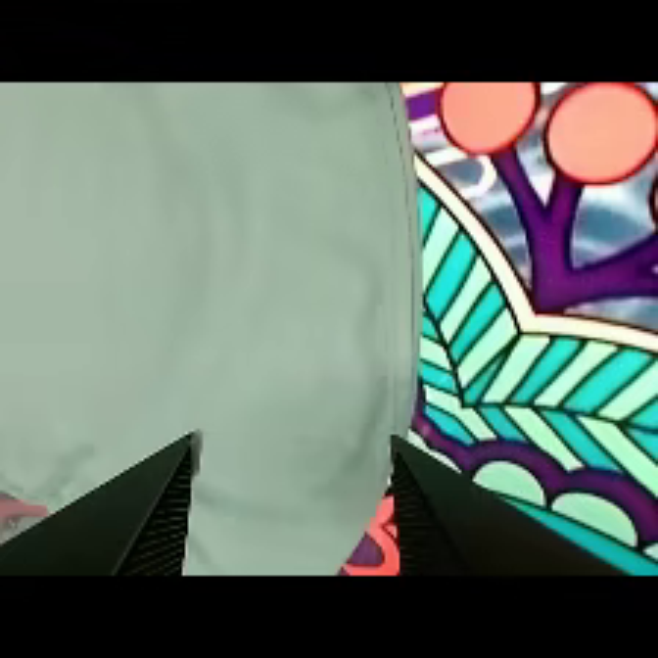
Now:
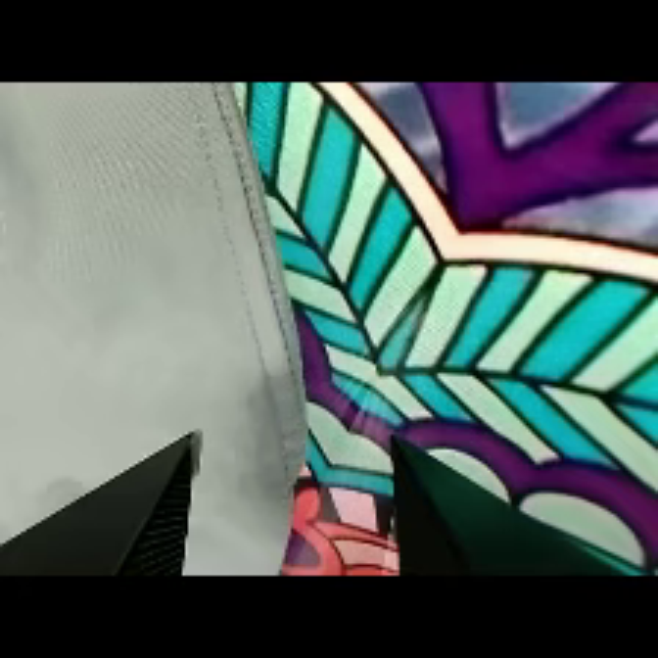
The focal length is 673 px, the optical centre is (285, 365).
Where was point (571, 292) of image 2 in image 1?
[603, 355]
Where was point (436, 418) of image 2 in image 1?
[498, 439]
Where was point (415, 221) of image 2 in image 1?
[506, 306]
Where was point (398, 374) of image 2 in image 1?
[475, 407]
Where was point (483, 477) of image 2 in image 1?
[524, 482]
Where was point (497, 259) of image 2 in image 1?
[558, 333]
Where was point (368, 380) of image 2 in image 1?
[453, 411]
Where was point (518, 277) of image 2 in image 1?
[569, 345]
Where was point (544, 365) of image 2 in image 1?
[581, 402]
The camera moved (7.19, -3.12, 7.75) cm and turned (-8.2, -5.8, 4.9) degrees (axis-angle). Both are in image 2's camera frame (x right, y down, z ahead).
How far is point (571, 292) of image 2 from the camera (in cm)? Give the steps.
Match in image 1: (603, 355)
Lens distortion: small
With the camera's turn undone = (603, 355) rotated by (8.2, 5.8, -4.9) degrees = (690, 222)
Shift in x = 690 − 571 = 119 px
Pixels from centre = 690 − 285 = 405 px
Depth = (focal length × move right − pixels from centre × move ahead) ÷ shift = (673 × 7.19 − 405 × 7.75) ÷ 119 = (4838.87 − 3138.75) ÷ 119 = 1700.12 ÷ 119 = 14.3 cm
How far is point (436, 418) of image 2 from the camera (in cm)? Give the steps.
Match in image 1: (498, 439)
Lens distortion: small
With the camera's turn undone = (498, 439) rotated by (8.2, 5.8, -4.9) degrees = (576, 321)
Shift in x = 576 − 436 = 140 px
Pixels from centre = 576 − 285 = 291 px
Depth = (focal length × move right − pixels from centre × move ahead) ÷ shift = (673 × 7.19 − 291 × 7.75) ÷ 140 = (4838.87 − 2255.25) ÷ 140 = 2583.62 ÷ 140 = 18.5 cm
